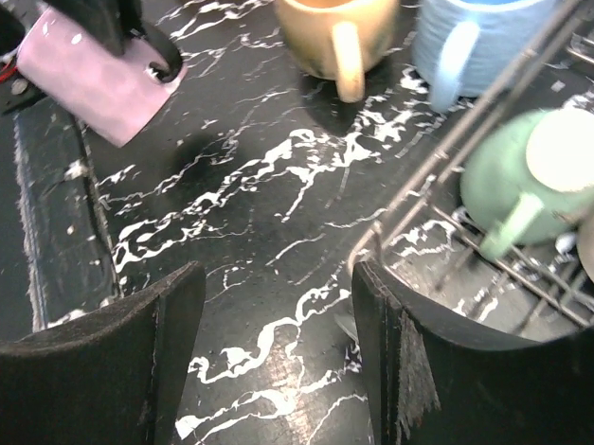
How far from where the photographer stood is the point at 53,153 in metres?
0.406

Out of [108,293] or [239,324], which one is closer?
[239,324]

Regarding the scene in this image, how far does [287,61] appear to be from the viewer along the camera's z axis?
1.230 feet

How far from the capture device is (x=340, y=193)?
31.4 centimetres

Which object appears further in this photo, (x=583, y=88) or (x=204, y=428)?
(x=583, y=88)

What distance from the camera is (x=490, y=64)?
27.8 centimetres

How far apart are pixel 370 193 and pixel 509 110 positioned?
134 mm

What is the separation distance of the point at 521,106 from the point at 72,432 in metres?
0.355

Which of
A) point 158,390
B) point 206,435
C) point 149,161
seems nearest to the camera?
point 158,390

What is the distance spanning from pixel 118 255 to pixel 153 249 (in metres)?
0.035

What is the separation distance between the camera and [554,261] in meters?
0.260

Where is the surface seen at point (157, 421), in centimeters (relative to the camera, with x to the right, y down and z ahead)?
(-3.7, 5.3, 9.7)

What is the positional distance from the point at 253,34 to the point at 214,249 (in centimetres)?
23.7

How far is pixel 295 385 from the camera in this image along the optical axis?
27.1 centimetres

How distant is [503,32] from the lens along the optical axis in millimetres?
254

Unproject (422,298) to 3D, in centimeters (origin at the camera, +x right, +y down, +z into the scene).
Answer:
(3.4, 2.1, 10.1)

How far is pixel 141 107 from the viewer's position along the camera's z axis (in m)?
0.270

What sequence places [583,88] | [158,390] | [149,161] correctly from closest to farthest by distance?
[158,390], [583,88], [149,161]

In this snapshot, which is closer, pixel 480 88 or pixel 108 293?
pixel 480 88

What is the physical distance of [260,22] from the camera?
0.402 metres

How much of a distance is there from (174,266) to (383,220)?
18.2cm

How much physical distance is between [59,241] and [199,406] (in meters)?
0.217

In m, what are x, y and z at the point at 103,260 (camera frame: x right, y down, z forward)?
(-0.181, 0.036, 0.347)
